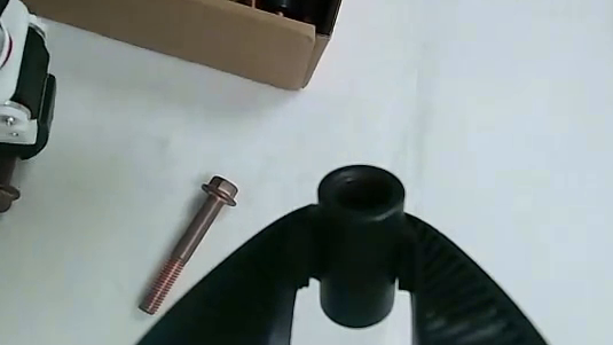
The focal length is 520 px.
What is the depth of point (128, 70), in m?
0.294
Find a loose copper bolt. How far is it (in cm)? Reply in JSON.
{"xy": [188, 242], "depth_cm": 26.1}
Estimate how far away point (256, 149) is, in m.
0.296
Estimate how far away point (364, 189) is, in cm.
12.7
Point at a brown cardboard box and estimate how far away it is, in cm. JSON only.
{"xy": [172, 17], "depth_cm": 26.5}
